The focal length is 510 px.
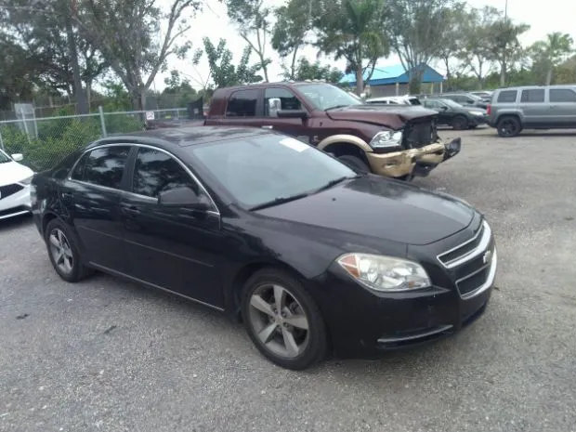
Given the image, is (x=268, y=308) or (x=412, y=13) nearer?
(x=268, y=308)

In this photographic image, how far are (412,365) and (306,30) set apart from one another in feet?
99.8

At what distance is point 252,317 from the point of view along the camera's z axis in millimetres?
3515

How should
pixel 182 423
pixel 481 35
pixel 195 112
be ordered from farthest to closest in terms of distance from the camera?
pixel 481 35
pixel 195 112
pixel 182 423

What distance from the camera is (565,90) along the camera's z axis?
1570 cm

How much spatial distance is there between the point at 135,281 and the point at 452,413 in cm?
283

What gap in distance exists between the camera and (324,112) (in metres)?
7.71

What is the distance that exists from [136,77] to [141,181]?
55.2 ft

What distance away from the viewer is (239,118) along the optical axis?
867 cm

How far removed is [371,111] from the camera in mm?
7382

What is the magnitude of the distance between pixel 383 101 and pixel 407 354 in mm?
15892

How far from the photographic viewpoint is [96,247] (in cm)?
473

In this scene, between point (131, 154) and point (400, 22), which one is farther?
point (400, 22)

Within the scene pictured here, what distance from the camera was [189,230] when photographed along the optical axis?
3.78 metres

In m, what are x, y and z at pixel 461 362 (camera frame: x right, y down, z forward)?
(1.13, 0.96, 3.30)

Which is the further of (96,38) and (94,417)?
(96,38)

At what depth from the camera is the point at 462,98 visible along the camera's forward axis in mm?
23284

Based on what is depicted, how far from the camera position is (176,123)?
411 inches

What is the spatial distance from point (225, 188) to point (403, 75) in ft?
140

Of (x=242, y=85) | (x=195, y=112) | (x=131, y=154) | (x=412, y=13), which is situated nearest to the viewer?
(x=131, y=154)

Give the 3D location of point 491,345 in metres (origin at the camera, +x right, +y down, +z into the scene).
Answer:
(1.40, 0.89, 3.49)

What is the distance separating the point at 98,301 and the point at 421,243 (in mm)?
3114

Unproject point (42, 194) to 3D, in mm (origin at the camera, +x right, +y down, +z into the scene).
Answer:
(-2613, -227, 5412)
